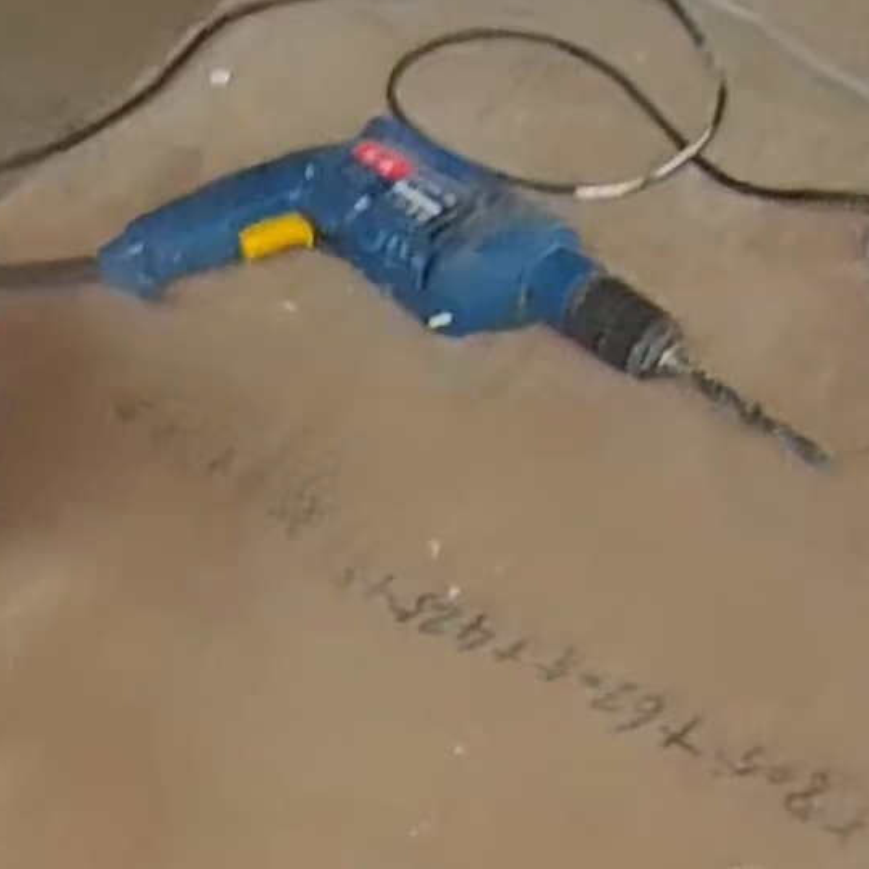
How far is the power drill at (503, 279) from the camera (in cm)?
70.1
